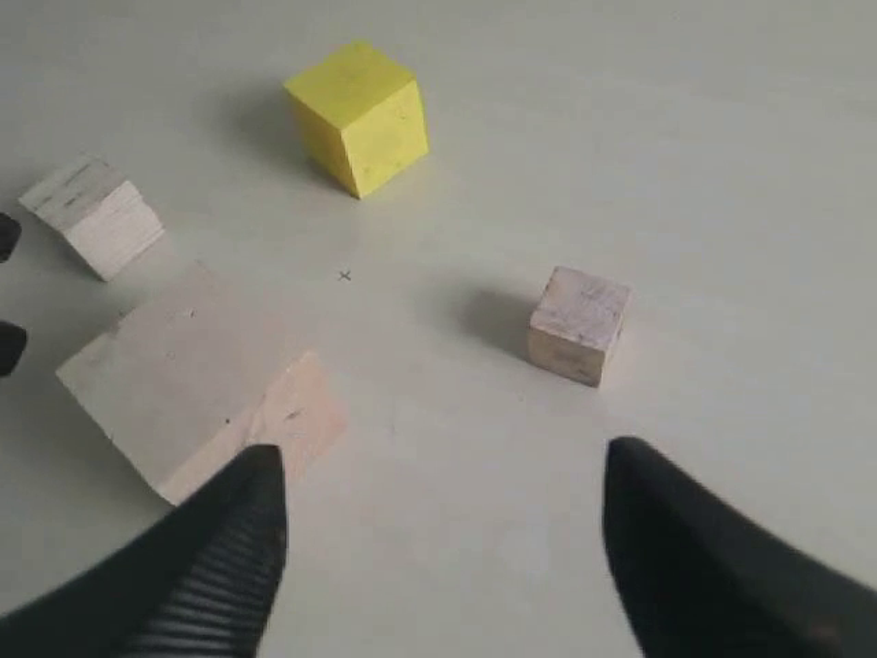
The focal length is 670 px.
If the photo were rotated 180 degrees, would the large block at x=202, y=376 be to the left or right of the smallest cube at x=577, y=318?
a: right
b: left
a
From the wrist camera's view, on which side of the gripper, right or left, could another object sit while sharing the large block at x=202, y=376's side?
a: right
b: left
b
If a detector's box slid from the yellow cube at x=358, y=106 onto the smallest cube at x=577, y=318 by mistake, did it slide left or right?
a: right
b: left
a
